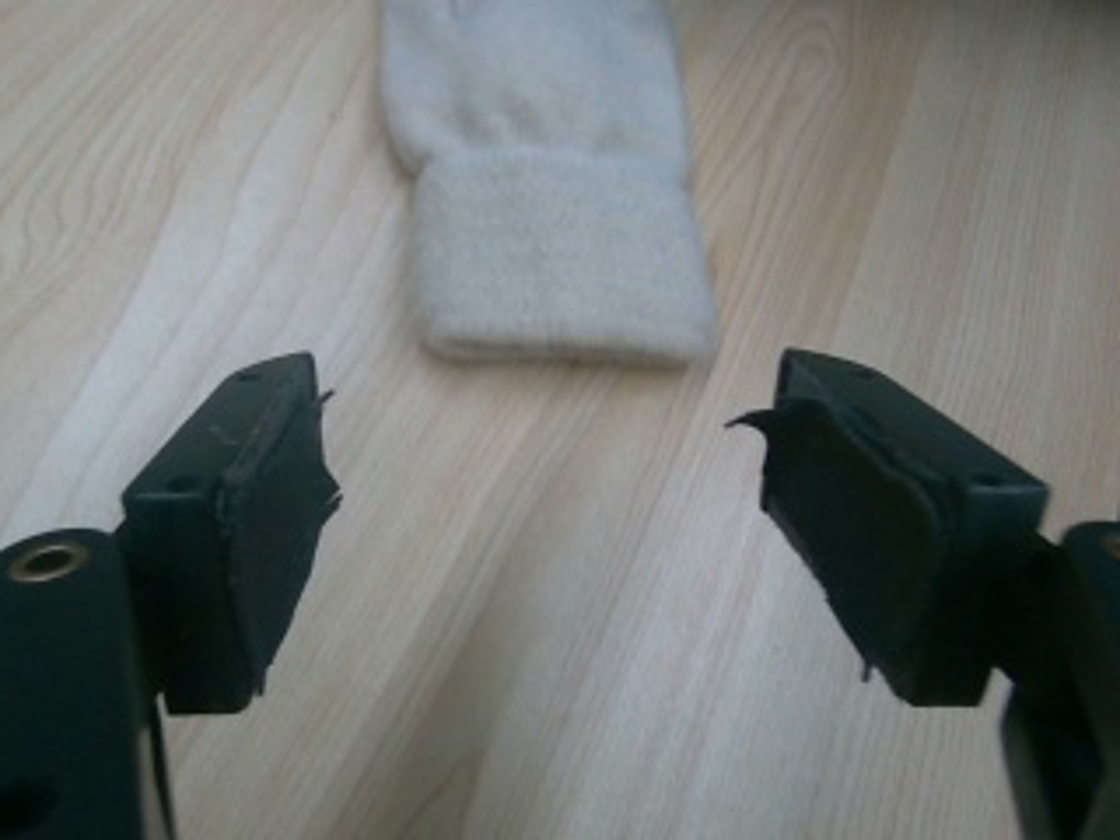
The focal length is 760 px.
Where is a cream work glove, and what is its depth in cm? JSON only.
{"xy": [537, 113], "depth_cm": 20.2}
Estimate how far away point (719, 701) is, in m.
0.161
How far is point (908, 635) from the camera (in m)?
0.077
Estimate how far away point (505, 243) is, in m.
0.184
